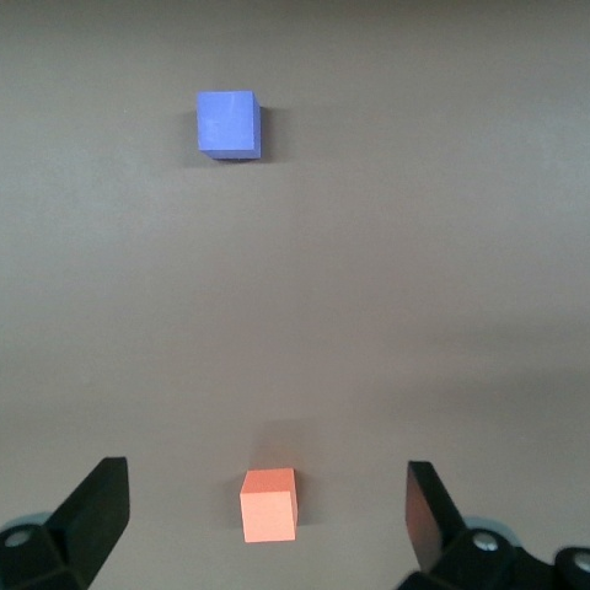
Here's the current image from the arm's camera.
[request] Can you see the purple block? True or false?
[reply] True
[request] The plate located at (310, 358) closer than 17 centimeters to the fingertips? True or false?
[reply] I can't answer that: there isn't a plate in the photo.
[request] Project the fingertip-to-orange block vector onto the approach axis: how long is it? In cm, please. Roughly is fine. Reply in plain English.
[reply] In the gripper's forward direction, the gap from the tips to the orange block measures 38 centimeters.
